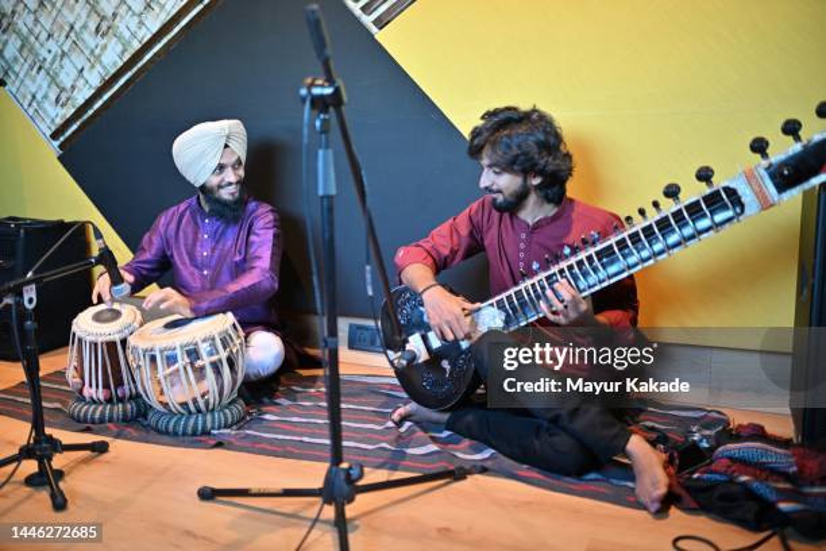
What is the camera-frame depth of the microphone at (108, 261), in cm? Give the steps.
Edge pixels: (95, 224), (95, 303)
Real size across the line of sight ≈ 24.8 cm
Size in pixels = 303 − 224 = 79 px
Focal length ≈ 740 px
Distance from the camera = focal length × real size ÷ size in pixels = 740 × 24.8 ÷ 79 = 232.3 cm
